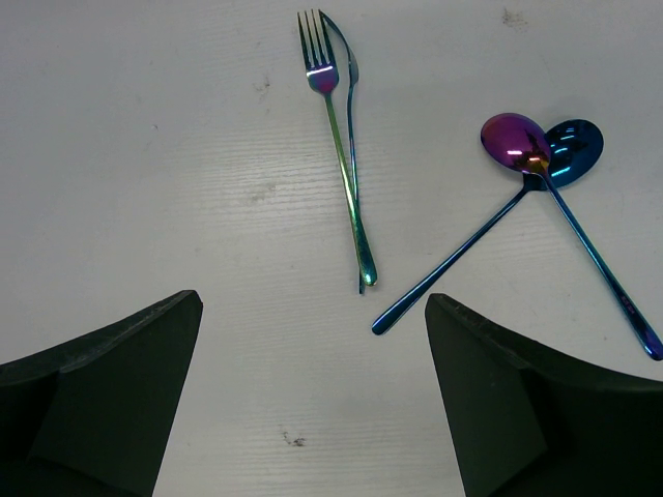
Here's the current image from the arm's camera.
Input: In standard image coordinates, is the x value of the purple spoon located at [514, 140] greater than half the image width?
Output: Yes.
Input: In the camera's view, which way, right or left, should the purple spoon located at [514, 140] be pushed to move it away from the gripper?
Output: Right.
